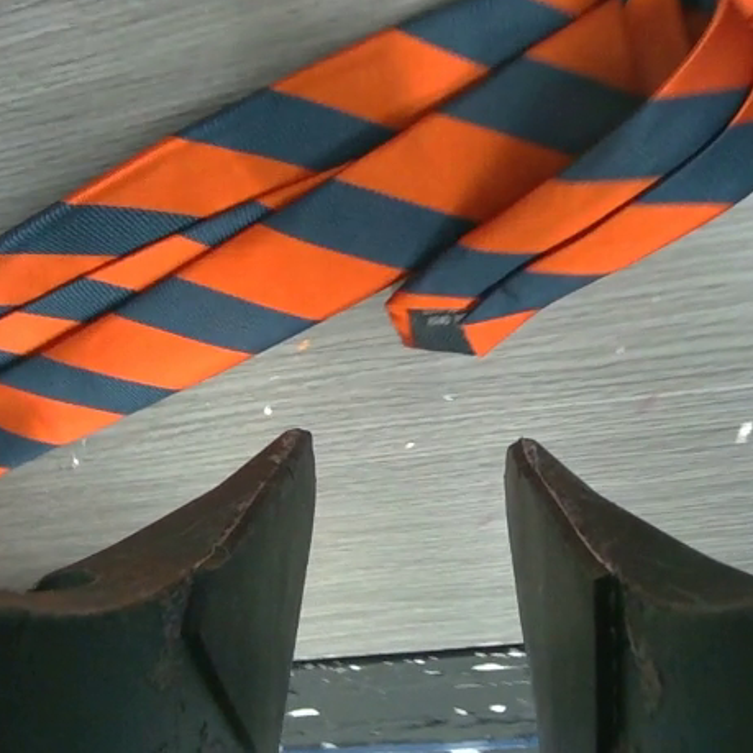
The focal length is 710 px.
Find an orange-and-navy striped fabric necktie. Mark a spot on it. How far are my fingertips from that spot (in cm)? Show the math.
Where the fingertips would meet: at (408, 454), depth ≈ 14.9 cm
Orange-and-navy striped fabric necktie: at (473, 163), depth ≈ 18.5 cm
Forward = object depth - fingertip depth = 18.5 - 14.9 = 3.6 cm
Right of the fingertips ≈ 1.6 cm
Down from the fingertips ≈ -7.2 cm
Distance = √(forward² + right² + down²) = √(3.6² + 1.6² + (-7.2)²) = 8.2 cm
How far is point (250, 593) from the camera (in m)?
0.092
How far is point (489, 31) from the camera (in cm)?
17.4
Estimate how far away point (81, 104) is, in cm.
19.1
